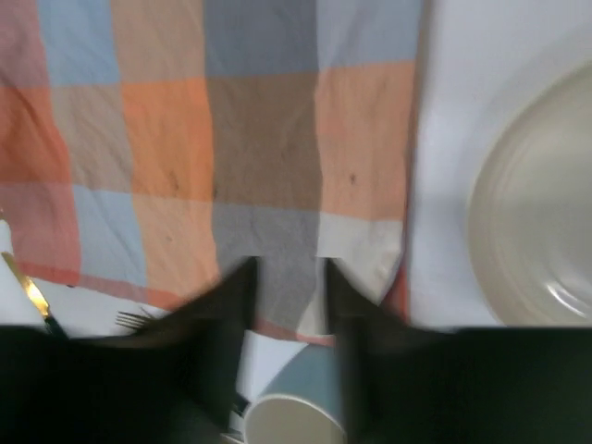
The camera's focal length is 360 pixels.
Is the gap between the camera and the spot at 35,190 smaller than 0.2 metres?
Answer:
No.
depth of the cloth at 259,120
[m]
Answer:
0.283 metres, roughly.
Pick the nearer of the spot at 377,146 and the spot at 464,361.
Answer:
the spot at 464,361
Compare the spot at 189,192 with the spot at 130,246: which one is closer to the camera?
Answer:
Going with the spot at 189,192.
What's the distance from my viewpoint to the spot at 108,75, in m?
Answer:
Looks like 0.340 metres.
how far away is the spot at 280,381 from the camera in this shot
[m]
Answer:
0.245 metres.
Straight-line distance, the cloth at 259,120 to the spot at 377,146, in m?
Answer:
Approximately 0.096 metres.
